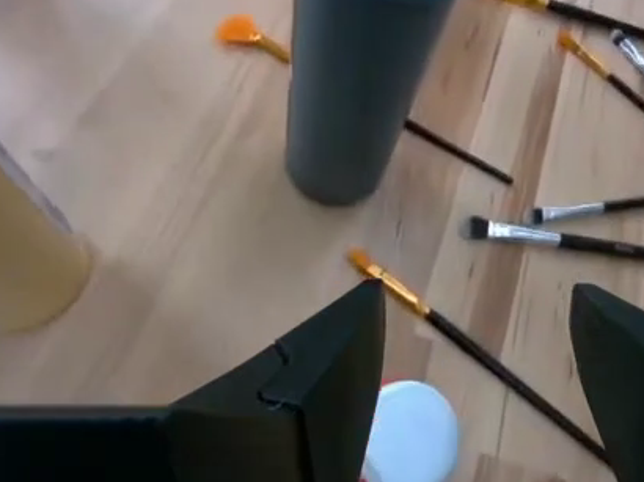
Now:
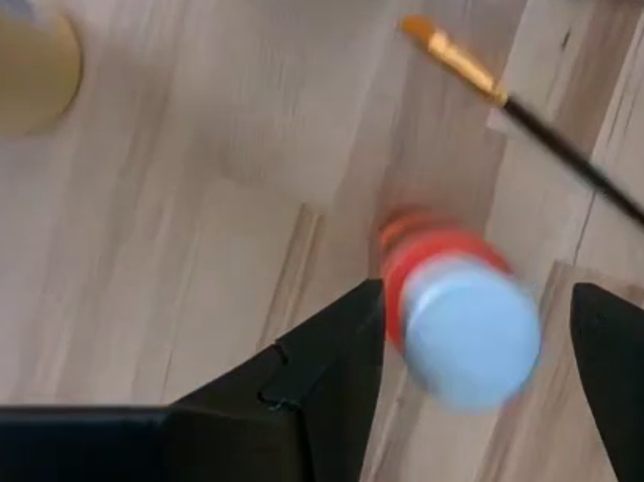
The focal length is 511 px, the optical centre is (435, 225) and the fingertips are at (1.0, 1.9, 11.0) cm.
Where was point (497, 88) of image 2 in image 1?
[421, 304]
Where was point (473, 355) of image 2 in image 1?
[411, 438]
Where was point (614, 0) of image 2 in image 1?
[503, 245]
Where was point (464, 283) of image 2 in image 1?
[407, 387]
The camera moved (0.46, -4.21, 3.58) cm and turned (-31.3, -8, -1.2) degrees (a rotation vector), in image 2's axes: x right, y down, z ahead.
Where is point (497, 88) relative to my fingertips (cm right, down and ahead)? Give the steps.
Same point in image 1: (421, 304)
Lens distortion: small
With the camera's turn undone = (421, 304) rotated by (31.3, 8, 1.2) degrees = (497, 13)
Parallax in y = 13 - 88 = -75 px
Pixels from centre = 13 - 225 = -212 px
Depth = (focal length · move down - pixels from centre · move ahead) / parallax = (511 · (-4.21) - (-212) · 3.58) / (-75) = (-2151.31 - (-758.96)) / (-75) = -1392.35 / (-75) = 18.6 cm
Right of the camera = (x - centre x) · depth / focal length = (497 - 435) · 18.6 / 511 = 2.3 cm
Down from the camera = (y - centre y) · depth / focal length = (88 - 225) · 18.6 / 511 = -5.0 cm
Offset = (right, down, depth) - fingertips = (2.3, -5.0, 18.6) - (1.0, 1.9, 11.0) = (1.3, -6.9, 7.6) cm
Is that point where the fingertips would close? no
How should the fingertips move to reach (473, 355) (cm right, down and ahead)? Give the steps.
Same point in image 1: (411, 438)
Lens distortion: small
With the camera's turn undone = (411, 438) rotated by (31.3, 8, 1.2) degrees = (482, 147)
Parallax in y = 147 - 355 = -208 px
Pixels from centre = 147 - 225 = -78 px
Depth = (focal length · move down - pixels from centre · move ahead) / parallax = (511 · (-4.21) - (-78) · 3.58) / (-208) = (-2151.31 - (-279.24)) / (-208) = -1872.07 / (-208) = 9.0 cm
Right of the camera = (x - centre x) · depth / focal length = (473 - 435) · 9.0 / 511 = 0.7 cm
Down from the camera = (y - centre y) · depth / focal length = (355 - 225) · 9.0 / 511 = 2.3 cm
Offset = (right, down, depth) - fingertips = (0.7, 2.3, 9.0) - (1.0, 1.9, 11.0) = (-0.3, 0.4, -2.0) cm
Is that point where the fingertips would close? yes
